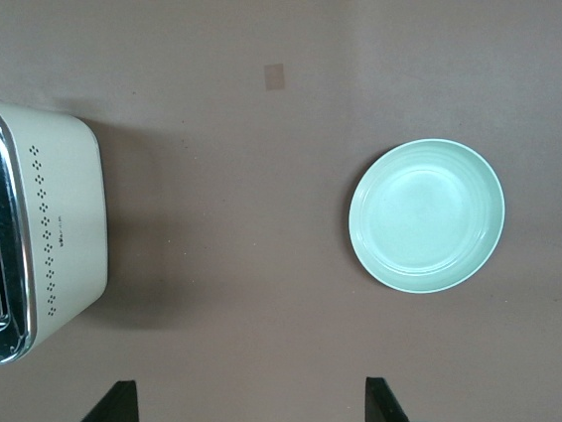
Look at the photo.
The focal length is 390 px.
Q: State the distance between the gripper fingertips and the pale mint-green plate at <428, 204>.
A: 41.1 centimetres
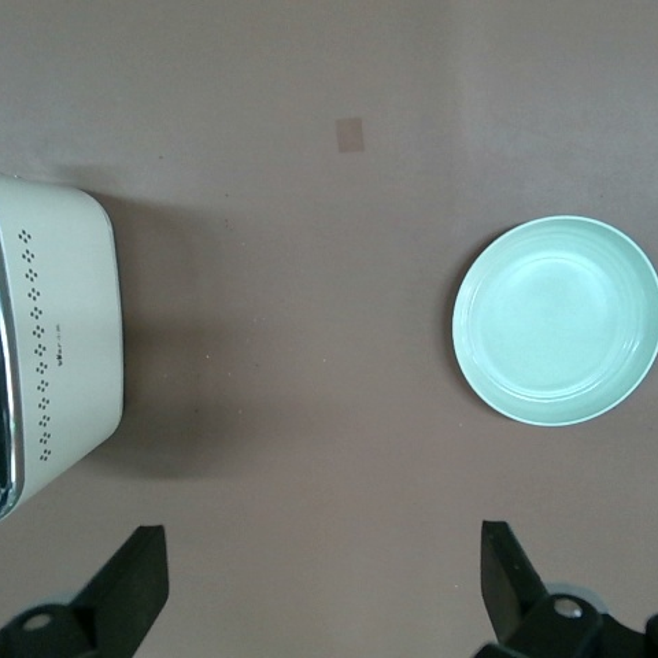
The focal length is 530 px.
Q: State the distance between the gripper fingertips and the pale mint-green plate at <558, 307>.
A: 40.8 centimetres
